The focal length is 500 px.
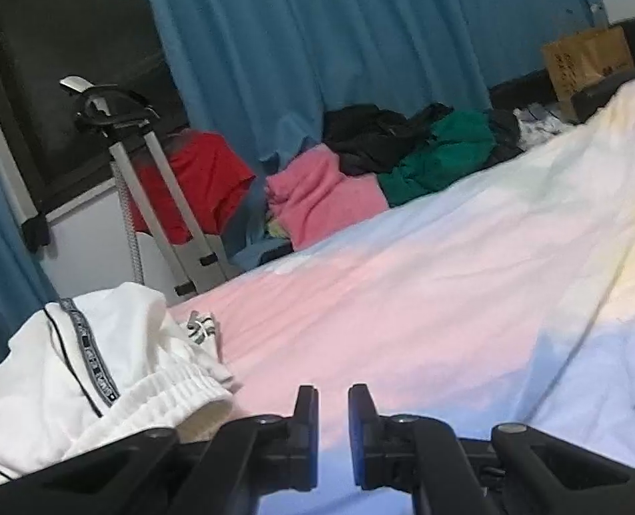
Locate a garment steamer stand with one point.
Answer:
(134, 184)

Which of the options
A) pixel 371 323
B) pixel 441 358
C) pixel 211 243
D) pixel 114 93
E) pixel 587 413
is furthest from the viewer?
pixel 211 243

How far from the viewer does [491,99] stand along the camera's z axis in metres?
1.630

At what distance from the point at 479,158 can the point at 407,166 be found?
0.207 metres

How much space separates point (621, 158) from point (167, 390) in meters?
0.568

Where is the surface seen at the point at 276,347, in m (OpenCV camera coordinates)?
(-0.039, 0.084, 0.460)

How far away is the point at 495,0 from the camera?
1.538 metres

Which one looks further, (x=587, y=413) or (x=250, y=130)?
(x=250, y=130)

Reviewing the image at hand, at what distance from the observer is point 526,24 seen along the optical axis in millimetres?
1567

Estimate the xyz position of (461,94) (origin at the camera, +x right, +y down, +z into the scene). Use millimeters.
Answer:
(507, -582, 1643)

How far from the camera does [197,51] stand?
150.4cm

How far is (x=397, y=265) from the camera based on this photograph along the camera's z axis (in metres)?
0.514

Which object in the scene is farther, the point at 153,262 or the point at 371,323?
the point at 153,262

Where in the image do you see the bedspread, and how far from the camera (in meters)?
(555, 292), 0.365 meters

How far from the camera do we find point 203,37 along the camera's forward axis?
1.497m

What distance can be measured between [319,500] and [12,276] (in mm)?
1774

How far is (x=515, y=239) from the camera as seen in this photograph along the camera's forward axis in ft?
1.535

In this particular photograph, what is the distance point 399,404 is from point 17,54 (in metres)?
2.004

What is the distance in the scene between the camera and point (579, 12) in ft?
5.107
